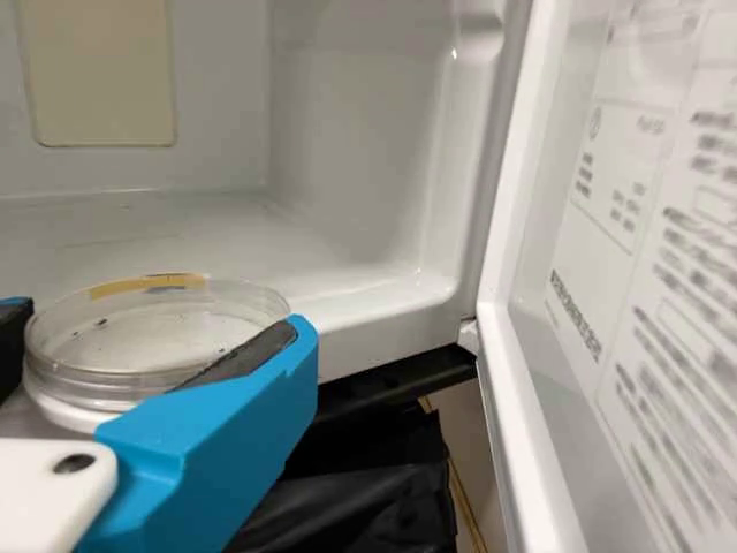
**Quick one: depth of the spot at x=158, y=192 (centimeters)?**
43.6

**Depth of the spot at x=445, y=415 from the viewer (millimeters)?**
318

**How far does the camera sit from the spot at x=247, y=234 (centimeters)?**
37.0

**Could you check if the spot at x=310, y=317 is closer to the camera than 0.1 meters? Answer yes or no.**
No

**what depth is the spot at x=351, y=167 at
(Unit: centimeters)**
36.4

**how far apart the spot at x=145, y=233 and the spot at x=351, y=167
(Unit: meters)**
0.146

